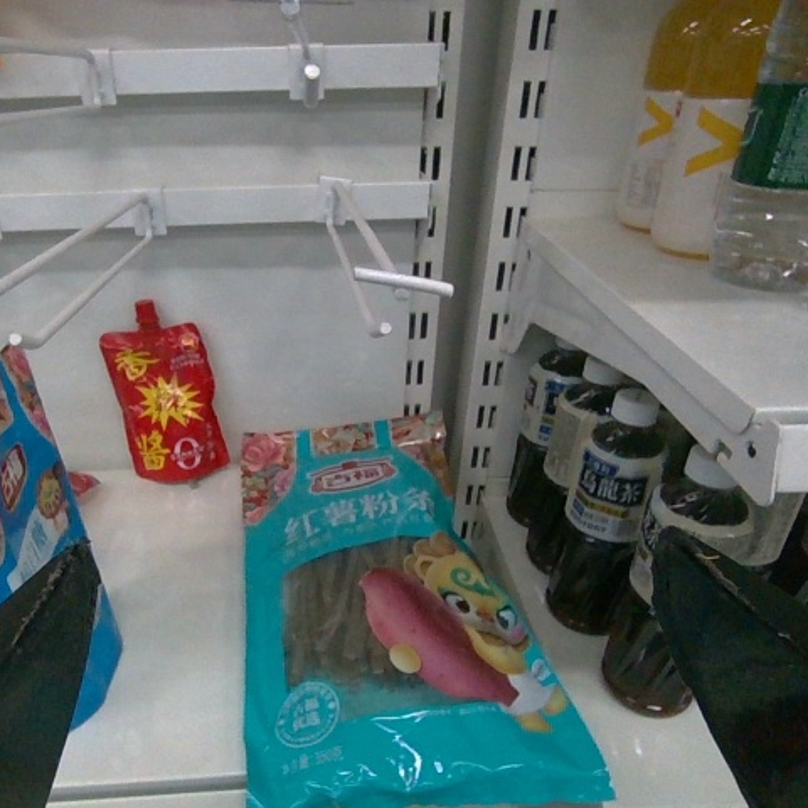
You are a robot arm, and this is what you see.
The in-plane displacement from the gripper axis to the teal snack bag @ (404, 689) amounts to 5.0 centimeters right and 27.5 centimeters down.
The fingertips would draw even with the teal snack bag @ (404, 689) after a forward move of 19.2 centimeters.
